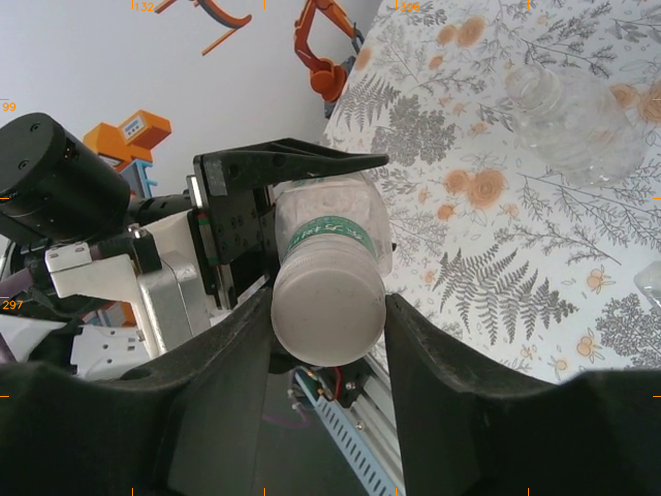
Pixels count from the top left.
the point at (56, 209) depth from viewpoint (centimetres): 22.0
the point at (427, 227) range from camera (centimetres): 51.4
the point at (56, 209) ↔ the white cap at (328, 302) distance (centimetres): 17.6
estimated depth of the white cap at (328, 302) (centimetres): 13.5
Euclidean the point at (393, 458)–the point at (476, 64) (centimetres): 49.3
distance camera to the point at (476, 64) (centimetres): 50.4
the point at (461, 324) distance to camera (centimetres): 44.8
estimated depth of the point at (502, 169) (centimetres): 44.8
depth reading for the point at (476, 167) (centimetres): 47.5
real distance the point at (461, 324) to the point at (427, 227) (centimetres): 13.0
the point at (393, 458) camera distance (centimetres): 48.2
